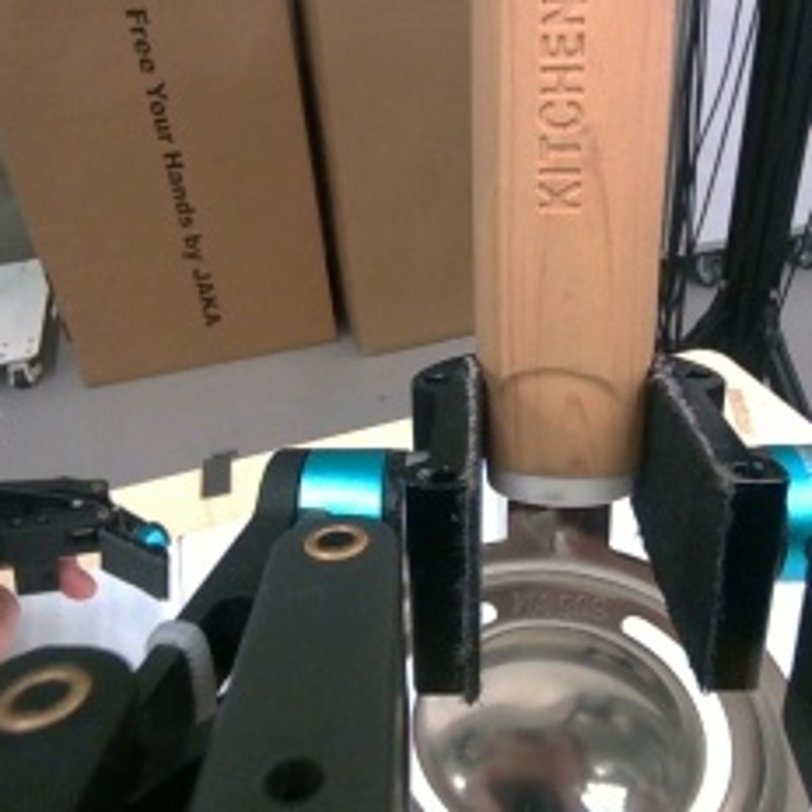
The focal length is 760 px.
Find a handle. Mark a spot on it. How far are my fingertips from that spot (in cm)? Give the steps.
Where the fingertips would meet: pixel (542, 435), depth ≈ 11.2 cm
Handle: pixel (565, 183), depth ≈ 9.4 cm
Forward = object depth − fingertip depth = 9.4 − 11.2 = -1.8 cm
Right of the fingertips ≈ 0.1 cm
Down from the fingertips ≈ -3.2 cm
Distance = √(forward² + right² + down²) = √((-1.8)² + 0.1² + (-3.2)²) = 3.7 cm
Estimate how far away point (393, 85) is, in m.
1.646
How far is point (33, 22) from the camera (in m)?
1.460
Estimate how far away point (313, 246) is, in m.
1.888
